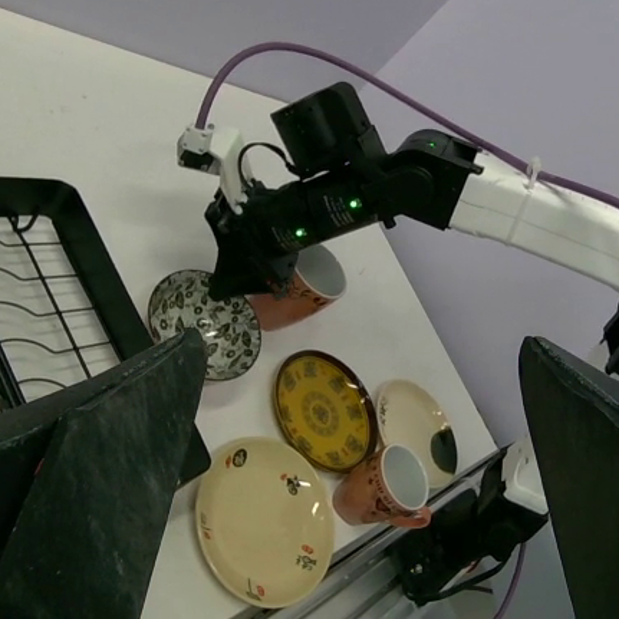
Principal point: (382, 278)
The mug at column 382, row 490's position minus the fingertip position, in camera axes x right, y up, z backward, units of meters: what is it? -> (0.006, -0.189, -0.398)
